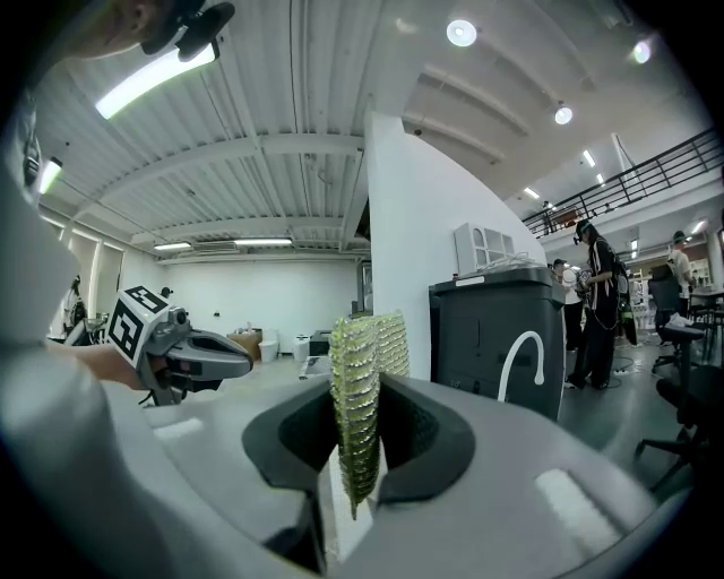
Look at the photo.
Question: Is the point at (488, 249) at a shallower depth than the point at (236, 236)?
Answer: yes

Question: Is the point at (210, 360) at a shallower depth than the point at (346, 180)?
Answer: yes

Question: Is the point at (445, 226) at a shallower depth than the point at (381, 212)?
Answer: no

Question: Say how far the point at (210, 360) is from the point at (445, 226). (in feet) Number only.
Answer: 7.8

Question: Please report the distance between the lens and the point at (510, 252). (in feet) Number only.
Answer: 6.4

